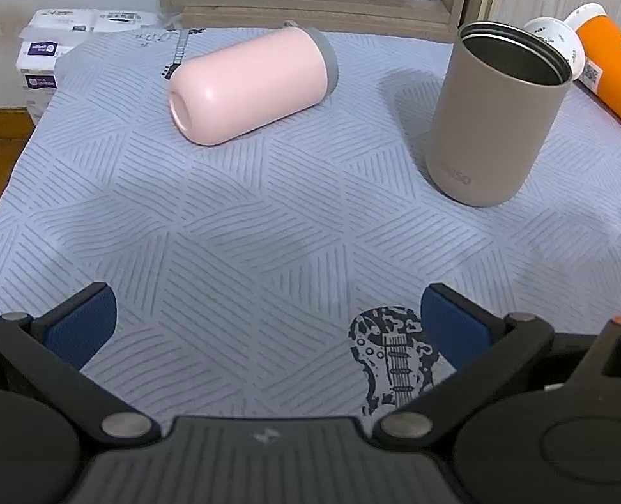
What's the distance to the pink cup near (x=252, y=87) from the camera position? 11.7 inches
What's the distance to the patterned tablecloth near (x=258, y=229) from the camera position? 11.1 inches
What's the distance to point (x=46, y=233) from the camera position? 10.2 inches
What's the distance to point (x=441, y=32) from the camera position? 27.0 inches
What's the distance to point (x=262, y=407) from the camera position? 8.5 inches
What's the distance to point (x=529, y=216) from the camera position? 12.1 inches
